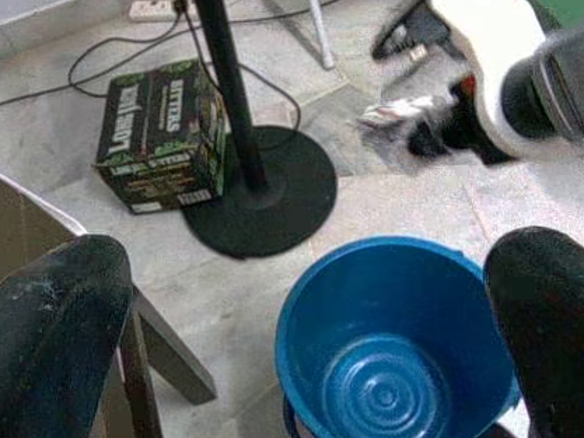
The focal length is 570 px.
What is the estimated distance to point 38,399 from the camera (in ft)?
0.208

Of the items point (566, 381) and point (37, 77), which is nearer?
point (566, 381)

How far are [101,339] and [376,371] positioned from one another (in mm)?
785

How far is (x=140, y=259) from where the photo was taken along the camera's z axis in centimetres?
96.5

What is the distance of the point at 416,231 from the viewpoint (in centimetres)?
95.4

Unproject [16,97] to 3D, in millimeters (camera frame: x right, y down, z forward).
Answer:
(-584, -257, 1190)

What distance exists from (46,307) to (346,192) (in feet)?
3.103

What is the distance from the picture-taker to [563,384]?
0.080 metres

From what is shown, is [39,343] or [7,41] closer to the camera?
[39,343]

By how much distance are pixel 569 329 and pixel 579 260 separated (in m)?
0.012

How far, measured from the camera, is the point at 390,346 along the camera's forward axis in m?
0.843

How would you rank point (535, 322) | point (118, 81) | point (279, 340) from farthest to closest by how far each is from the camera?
point (118, 81) → point (279, 340) → point (535, 322)

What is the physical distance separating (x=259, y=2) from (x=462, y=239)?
71.1 cm

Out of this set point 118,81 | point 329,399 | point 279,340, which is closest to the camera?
point 279,340

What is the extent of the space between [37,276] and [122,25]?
4.323ft

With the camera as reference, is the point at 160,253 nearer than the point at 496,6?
No

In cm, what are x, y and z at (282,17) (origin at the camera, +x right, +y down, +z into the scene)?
(-2.3, -43.7, 125.0)

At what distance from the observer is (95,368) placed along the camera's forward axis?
0.085 m

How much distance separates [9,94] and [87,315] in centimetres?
128.5

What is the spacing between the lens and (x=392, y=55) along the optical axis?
351 millimetres

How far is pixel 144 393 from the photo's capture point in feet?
1.377

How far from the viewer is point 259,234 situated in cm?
95.6

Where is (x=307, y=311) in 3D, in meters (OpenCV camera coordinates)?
(0.018, 0.114, 0.705)
